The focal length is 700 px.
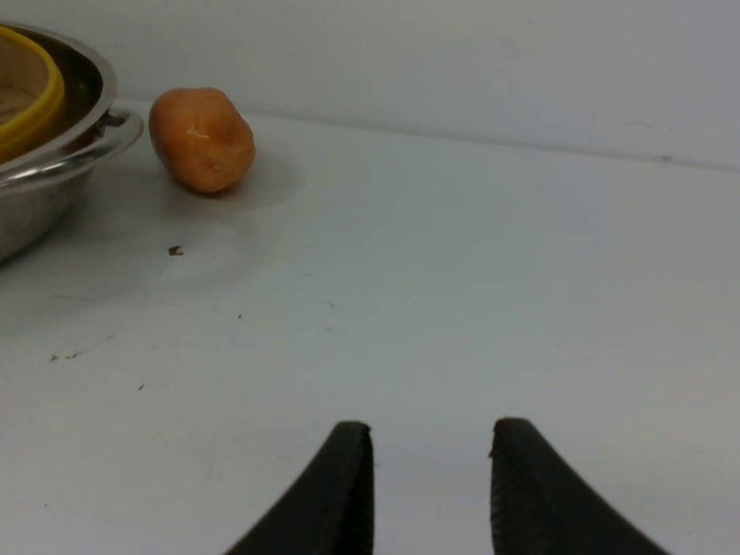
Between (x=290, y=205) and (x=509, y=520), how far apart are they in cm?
38.8

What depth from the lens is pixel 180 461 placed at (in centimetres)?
30.1

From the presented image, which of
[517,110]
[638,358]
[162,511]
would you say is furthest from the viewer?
[517,110]

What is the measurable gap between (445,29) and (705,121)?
0.699ft

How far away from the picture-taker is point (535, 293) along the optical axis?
407 millimetres

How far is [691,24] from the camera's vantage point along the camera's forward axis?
0.491 m

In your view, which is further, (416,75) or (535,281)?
(416,75)

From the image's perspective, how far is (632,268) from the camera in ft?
1.416

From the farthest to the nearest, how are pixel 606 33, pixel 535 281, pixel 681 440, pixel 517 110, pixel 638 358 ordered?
pixel 517 110 > pixel 606 33 > pixel 535 281 > pixel 638 358 > pixel 681 440

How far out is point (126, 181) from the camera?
1.589 ft

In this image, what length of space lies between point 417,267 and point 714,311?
6.98 inches

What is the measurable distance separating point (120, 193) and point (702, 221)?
0.398m

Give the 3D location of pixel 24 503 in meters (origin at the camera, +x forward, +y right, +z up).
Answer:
(0.282, -0.135, -0.089)

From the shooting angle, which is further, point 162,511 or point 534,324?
point 534,324

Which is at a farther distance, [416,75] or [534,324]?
[416,75]

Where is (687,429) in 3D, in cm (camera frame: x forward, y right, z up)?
(32.6, 15.2, -7.3)

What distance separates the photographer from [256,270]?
411 millimetres

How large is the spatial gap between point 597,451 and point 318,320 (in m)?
0.157

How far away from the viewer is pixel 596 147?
1.834 feet

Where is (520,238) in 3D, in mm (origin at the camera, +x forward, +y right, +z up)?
(454, 99, 26)

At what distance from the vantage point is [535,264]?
43.1 cm

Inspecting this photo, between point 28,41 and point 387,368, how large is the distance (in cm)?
30.8

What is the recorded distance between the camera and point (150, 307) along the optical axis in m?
0.381
